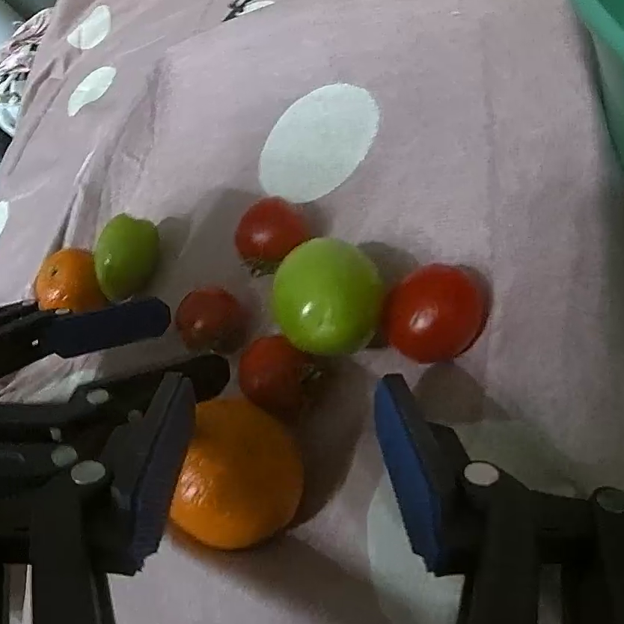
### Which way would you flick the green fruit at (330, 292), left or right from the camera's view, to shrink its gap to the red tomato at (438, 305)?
Right.

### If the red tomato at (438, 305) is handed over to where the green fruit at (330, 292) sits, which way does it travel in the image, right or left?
Left.

